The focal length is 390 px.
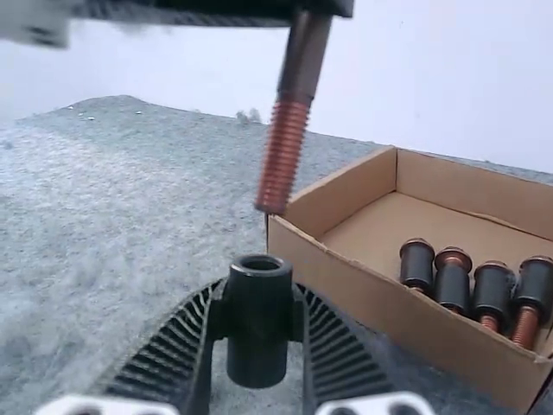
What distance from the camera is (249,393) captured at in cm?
17.0

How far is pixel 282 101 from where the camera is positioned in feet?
0.30

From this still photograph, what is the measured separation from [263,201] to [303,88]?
0.090 feet

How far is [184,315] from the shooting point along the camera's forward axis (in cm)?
10.1

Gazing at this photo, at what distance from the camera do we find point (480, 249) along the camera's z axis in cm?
26.6

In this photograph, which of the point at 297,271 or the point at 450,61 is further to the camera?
the point at 450,61

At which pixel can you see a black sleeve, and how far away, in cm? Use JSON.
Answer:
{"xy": [257, 316], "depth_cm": 10.9}

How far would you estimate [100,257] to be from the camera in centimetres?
26.0

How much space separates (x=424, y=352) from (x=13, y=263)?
257mm

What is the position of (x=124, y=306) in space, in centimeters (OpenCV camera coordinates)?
(-9.0, 5.5, 21.8)

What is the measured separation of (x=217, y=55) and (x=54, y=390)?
461mm

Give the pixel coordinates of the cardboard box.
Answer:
(346, 252)

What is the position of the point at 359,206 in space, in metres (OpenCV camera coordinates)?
(0.058, -0.002, 0.307)

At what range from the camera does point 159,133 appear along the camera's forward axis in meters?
0.50

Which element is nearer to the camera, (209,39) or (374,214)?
(374,214)

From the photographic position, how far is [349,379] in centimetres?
8.2

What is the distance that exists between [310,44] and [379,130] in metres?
0.39

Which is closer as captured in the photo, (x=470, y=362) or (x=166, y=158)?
(x=470, y=362)

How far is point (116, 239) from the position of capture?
0.913 feet
